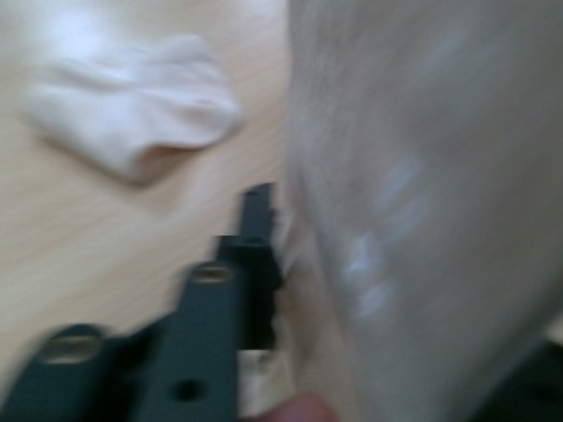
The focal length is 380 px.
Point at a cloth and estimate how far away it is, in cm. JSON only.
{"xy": [132, 101], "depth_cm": 20.8}
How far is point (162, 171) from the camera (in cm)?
18.1
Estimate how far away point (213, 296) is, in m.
0.067
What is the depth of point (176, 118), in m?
0.204
